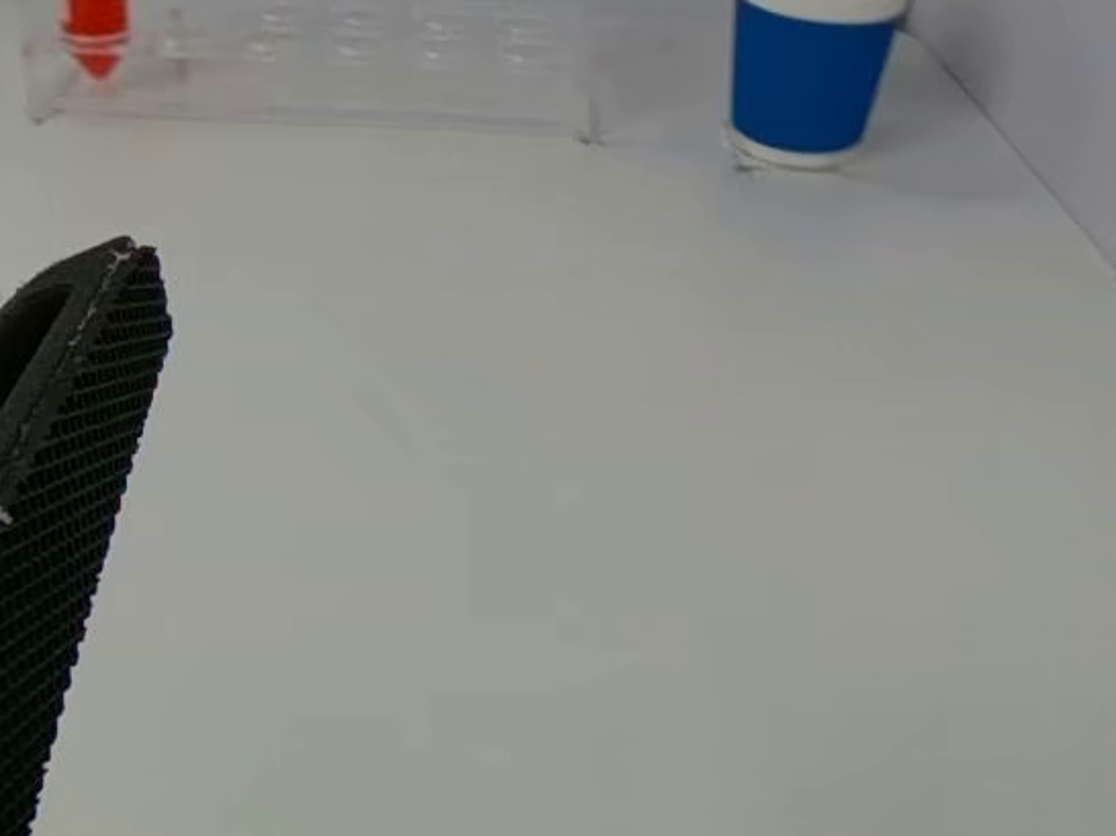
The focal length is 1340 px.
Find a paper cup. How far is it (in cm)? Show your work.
Pixel: (814, 7)
Edge pixels: (734, 38), (891, 42)
Apparent size = √((891 − 734)² + (42 − 38)²) = 157 px
True size ≈ 6.3 cm
Depth = focal length × true size / apparent size = 1340 × 6.3 / 157 = 53.8 cm
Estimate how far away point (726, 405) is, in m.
0.411
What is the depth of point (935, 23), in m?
0.708
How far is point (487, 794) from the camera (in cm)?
28.1
